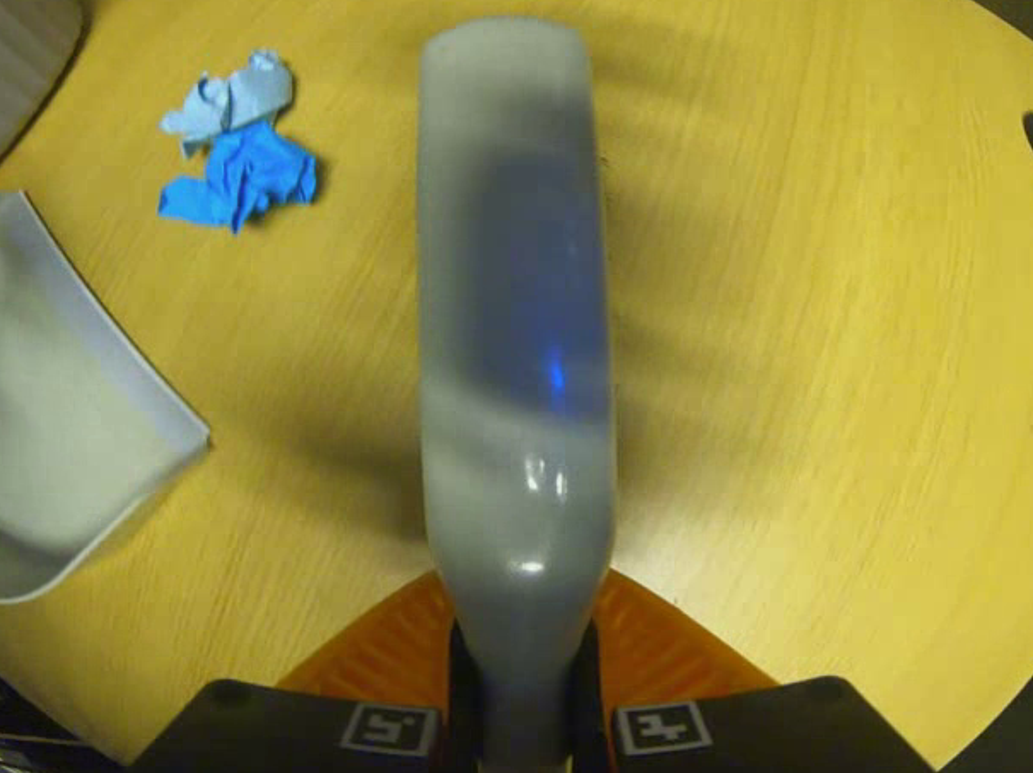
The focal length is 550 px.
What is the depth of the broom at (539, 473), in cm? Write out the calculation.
Physical size ≈ 3.5 cm
Edges: (425, 477), (616, 471)
Size in the image = √((616 - 425)² + (477 - 471)²) = 191 px
Distance from the camera = focal length · physical size / size in the image = 550 · 3.5 / 191 = 10.1 cm
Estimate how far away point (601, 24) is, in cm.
20.0
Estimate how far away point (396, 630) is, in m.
0.096
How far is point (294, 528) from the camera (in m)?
0.171
